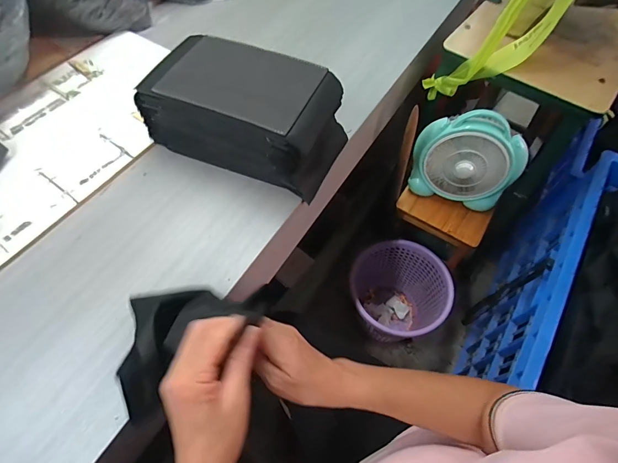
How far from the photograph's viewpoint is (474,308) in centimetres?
113.6

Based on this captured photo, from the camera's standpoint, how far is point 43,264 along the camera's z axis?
1.730ft

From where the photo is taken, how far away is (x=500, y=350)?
0.811m

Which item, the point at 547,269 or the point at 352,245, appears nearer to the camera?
the point at 547,269

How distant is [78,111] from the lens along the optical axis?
67.8cm

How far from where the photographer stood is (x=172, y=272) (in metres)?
0.525

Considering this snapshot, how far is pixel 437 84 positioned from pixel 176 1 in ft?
2.086

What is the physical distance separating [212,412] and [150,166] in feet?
1.484

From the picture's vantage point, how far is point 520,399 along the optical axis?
0.364m

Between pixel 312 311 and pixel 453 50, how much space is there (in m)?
0.756

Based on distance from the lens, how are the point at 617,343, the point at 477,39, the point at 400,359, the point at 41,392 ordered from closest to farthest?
the point at 41,392, the point at 617,343, the point at 477,39, the point at 400,359

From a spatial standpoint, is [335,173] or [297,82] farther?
[335,173]

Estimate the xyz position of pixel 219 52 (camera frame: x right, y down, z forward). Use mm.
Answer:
(-124, -249, 509)

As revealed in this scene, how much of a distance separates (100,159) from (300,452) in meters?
0.848

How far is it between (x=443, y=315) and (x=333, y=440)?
43.0cm

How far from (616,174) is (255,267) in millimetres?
871

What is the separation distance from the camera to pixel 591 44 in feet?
2.442

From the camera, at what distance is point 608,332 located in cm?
59.0

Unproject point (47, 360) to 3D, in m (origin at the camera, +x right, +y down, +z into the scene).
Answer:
(-0.328, 0.162, 0.461)

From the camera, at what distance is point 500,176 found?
33.26 inches

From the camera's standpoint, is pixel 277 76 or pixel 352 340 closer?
pixel 277 76

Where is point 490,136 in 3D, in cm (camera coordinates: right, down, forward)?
(39.6, -20.8, 79.9)

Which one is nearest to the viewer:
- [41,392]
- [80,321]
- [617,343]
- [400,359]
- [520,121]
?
[41,392]
